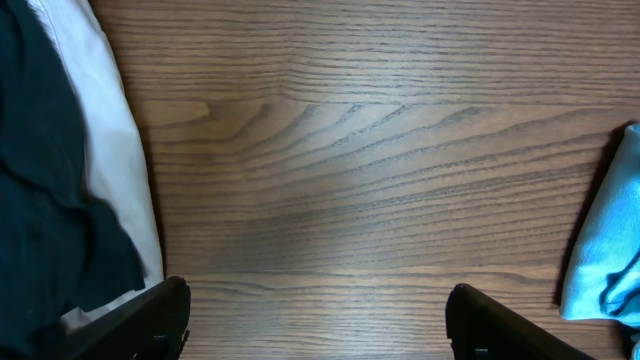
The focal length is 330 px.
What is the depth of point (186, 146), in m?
0.220
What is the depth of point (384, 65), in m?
0.218
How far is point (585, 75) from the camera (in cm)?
22.7
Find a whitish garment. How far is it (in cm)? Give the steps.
Location: (116, 166)
Edge pixels: (85, 145), (136, 128)
Size in pixels = sqrt((136 - 85)**2 + (145 - 128)**2) = 54 px
Physical size ~ 3.1 cm
Depth = focal length * physical size / size in pixels = 330 * 3.1 / 54 = 18.9 cm
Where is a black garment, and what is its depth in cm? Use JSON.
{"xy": [70, 261], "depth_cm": 19.0}
